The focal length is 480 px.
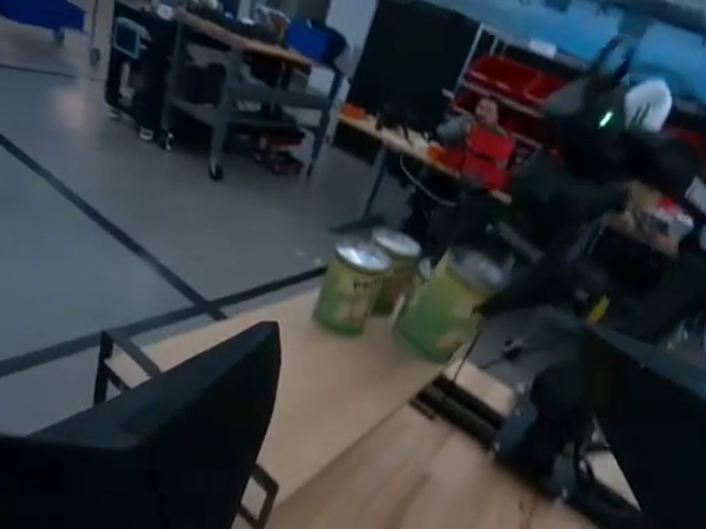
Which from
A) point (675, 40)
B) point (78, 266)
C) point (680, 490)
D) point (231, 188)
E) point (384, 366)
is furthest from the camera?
point (675, 40)

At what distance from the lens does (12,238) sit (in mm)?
2298

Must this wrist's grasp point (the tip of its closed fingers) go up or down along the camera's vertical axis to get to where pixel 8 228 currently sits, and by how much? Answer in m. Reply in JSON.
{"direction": "up", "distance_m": 0.187}

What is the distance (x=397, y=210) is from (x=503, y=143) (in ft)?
4.217

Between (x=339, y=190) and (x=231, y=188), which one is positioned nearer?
(x=231, y=188)

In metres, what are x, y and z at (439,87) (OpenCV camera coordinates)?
(0.794, -1.624, 4.313)

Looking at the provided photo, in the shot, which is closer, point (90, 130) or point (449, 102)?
point (90, 130)

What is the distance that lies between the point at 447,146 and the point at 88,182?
7.309 feet

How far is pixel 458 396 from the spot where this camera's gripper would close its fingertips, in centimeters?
70.5

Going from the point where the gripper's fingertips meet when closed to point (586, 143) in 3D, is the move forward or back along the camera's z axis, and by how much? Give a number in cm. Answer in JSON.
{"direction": "forward", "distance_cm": 31.1}

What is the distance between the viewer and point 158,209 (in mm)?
3013

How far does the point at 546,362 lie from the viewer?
8.933 feet

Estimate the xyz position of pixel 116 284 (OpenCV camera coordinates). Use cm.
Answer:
(-104.9, 8.9, 222.8)

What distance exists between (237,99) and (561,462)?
3600 millimetres

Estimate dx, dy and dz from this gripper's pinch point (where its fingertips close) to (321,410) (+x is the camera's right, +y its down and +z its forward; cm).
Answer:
(-4.9, 11.8, 34.3)

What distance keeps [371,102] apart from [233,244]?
213.5 cm

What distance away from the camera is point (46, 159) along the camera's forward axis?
10.205ft

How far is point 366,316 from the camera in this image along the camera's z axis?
1.916 feet

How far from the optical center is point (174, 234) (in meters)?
2.802

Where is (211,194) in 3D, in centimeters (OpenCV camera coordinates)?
(-98.2, -48.9, 344.0)

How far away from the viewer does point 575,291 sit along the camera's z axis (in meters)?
0.409

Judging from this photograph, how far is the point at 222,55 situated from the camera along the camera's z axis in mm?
3922

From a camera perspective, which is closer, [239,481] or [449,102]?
[239,481]

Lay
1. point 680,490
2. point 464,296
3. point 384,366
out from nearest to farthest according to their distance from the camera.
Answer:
point 680,490 < point 464,296 < point 384,366

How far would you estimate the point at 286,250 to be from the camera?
10.024ft

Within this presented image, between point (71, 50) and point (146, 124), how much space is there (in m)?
2.251

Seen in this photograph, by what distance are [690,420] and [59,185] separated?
10.941 feet
